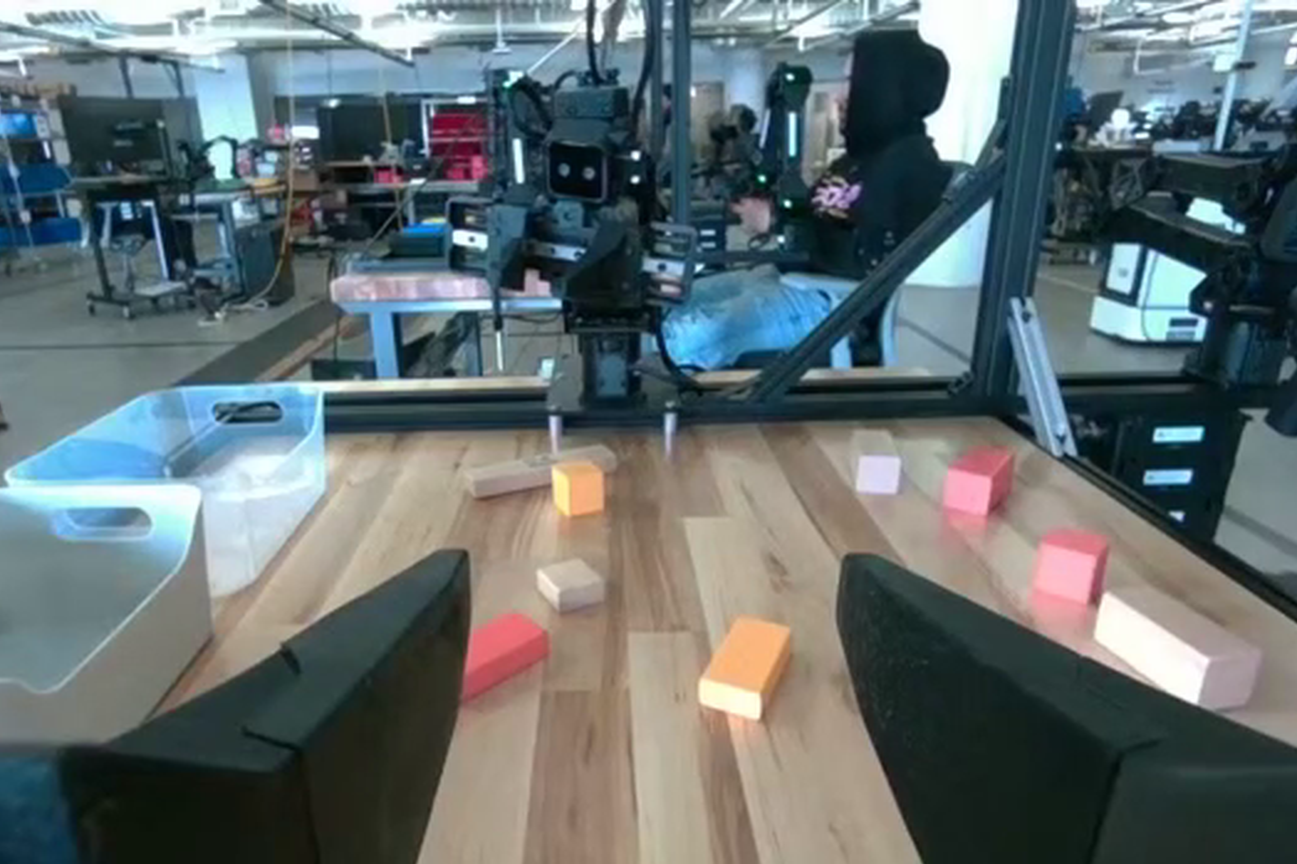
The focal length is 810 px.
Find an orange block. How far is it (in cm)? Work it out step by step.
Position in the image: (743, 667)
Endpoints: (714, 652), (778, 680)
Size in pixels = √((778 - 714)² + (680 - 652)²) = 70 px
Physical size ≈ 3.3 cm
Depth = focal length × physical size / size in pixels = 810 × 3.3 / 70 = 38.2 cm
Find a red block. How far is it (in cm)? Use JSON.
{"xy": [501, 654], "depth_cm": 39.5}
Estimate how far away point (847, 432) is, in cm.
71.7
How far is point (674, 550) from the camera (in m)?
0.518
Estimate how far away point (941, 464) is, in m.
0.640
